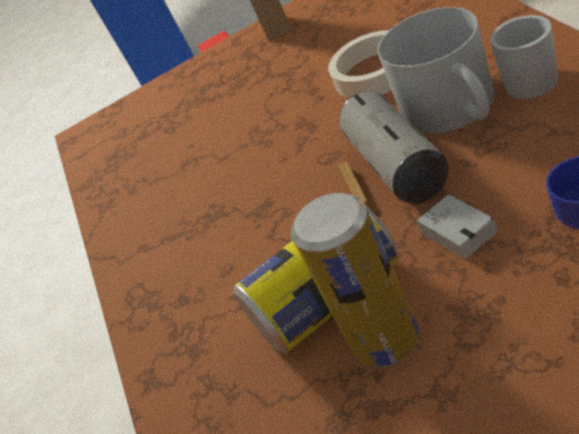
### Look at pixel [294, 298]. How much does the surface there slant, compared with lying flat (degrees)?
54 deg

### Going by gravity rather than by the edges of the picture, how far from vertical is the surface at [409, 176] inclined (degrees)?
0 deg

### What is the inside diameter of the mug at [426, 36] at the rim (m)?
0.093 m

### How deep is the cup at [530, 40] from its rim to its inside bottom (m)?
0.053 m

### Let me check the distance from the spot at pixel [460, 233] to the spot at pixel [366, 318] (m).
0.131 m

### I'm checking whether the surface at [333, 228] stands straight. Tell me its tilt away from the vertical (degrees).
90 deg

